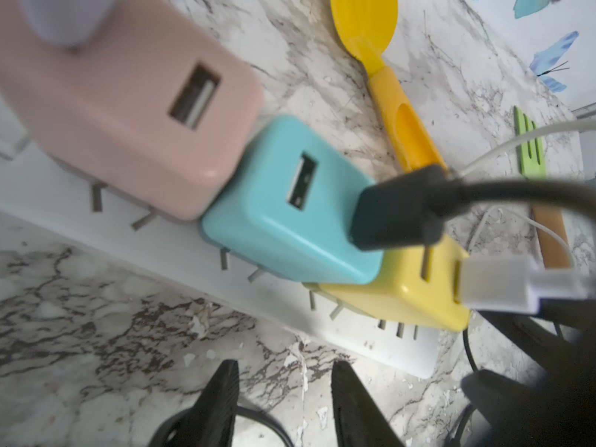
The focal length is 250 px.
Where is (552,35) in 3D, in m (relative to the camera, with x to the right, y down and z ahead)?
(0.348, -0.242, 0.372)

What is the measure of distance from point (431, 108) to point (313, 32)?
129 mm

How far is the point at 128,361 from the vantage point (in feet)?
0.298

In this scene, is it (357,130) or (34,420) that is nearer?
(34,420)

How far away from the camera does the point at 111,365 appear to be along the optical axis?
3.46 inches

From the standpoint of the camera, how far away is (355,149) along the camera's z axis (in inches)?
6.75

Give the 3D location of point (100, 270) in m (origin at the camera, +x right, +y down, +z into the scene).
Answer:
(-0.074, 0.017, 0.089)

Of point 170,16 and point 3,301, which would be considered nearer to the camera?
point 170,16

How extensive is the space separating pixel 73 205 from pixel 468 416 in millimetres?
277

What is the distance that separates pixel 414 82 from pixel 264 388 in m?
0.241

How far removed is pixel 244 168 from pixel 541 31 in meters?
0.518

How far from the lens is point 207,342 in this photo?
4.20 inches

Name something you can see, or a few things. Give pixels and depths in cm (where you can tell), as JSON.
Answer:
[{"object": "teal charger", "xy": [270, 216]}, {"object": "power strip", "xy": [173, 255], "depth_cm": 8.0}, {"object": "pink charger", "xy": [122, 116]}]

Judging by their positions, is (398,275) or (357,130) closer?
(398,275)

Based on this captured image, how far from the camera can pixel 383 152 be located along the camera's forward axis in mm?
187

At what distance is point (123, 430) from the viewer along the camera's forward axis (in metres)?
0.087

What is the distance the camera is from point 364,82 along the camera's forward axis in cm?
18.5

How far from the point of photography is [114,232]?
0.236 feet
